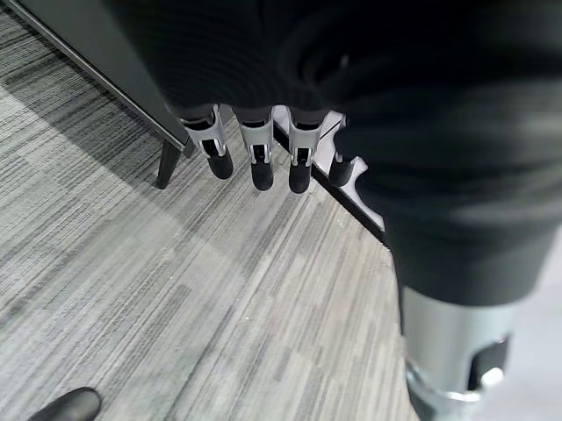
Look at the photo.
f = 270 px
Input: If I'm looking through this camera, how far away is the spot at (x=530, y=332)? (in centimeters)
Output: 85.5
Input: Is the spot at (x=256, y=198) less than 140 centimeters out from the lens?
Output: Yes.
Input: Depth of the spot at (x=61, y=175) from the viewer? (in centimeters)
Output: 54.1
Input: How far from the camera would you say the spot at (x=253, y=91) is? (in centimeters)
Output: 6.6
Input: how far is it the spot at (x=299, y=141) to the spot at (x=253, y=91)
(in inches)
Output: 2.8
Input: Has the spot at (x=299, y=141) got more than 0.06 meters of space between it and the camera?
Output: Yes.
